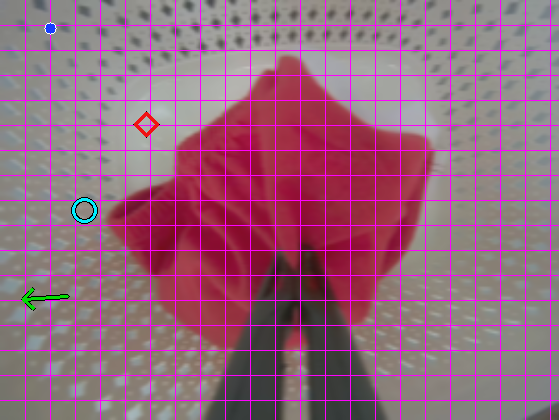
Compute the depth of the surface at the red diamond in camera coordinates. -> About 7.8in
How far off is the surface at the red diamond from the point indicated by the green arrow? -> About 4.8in
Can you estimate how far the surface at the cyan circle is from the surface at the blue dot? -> About 4.1in
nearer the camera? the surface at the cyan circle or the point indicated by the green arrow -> The point indicated by the green arrow
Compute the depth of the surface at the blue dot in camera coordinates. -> About 6.5in
